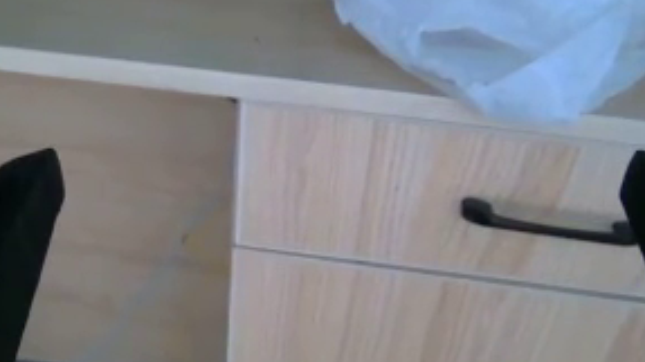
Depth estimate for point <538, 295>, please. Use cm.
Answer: Roughly 57.7 centimeters from the viewpoint.
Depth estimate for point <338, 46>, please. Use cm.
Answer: Roughly 52.8 centimeters from the viewpoint.
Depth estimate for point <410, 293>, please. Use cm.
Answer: Roughly 58.5 centimeters from the viewpoint.
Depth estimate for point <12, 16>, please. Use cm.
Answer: Roughly 51.9 centimeters from the viewpoint.
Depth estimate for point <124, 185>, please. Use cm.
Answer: Roughly 113.6 centimeters from the viewpoint.
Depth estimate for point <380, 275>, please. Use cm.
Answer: Roughly 57.6 centimeters from the viewpoint.
